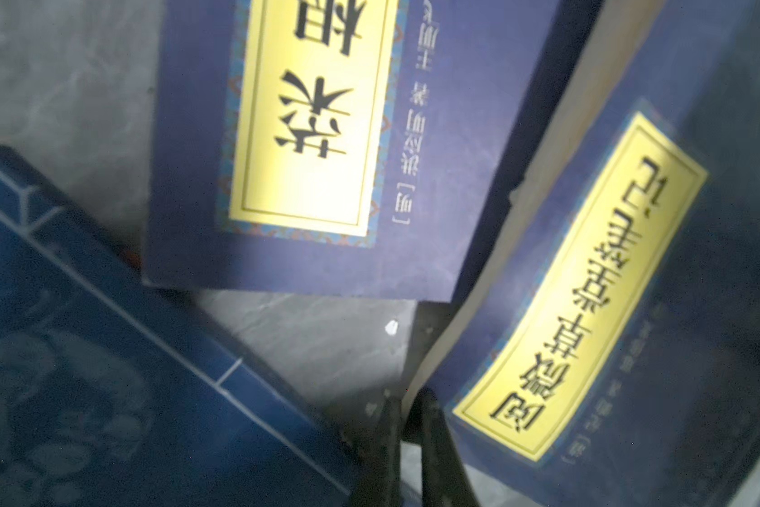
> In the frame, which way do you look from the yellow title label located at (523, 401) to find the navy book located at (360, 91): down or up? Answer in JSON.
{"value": "up"}
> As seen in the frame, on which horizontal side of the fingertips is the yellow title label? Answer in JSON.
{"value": "right"}
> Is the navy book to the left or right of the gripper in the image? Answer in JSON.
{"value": "left"}
